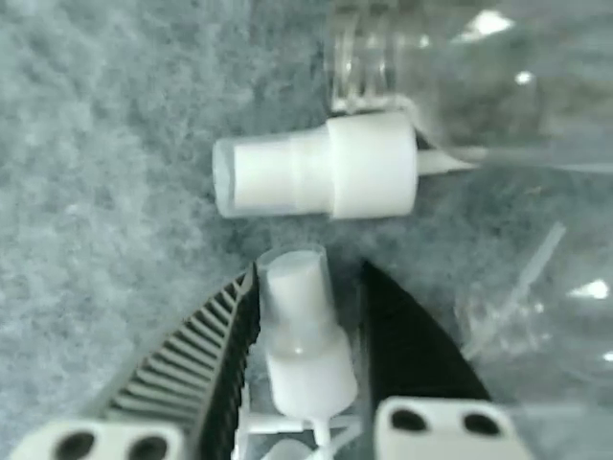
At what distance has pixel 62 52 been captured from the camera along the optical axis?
0.301ft

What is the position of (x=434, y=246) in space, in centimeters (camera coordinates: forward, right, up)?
(10.9, 3.2, -0.3)

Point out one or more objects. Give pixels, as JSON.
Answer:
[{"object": "clear bottle", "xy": [369, 53]}]

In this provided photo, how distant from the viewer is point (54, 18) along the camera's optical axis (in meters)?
0.09

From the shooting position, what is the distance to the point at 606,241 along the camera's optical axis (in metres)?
0.11

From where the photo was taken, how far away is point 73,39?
91 mm

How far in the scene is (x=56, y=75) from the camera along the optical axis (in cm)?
9.4

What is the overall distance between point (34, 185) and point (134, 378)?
0.05 metres

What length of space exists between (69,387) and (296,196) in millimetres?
95

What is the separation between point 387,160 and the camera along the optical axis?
8.2 cm

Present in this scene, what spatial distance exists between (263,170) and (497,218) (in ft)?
0.19

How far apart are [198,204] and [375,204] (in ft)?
0.15

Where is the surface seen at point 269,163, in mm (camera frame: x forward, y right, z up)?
(85, -7, 14)

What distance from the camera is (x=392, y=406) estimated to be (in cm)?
7.6

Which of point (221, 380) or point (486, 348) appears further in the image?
point (486, 348)

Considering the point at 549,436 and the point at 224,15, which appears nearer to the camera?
the point at 224,15

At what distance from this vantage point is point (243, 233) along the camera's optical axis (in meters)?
0.11
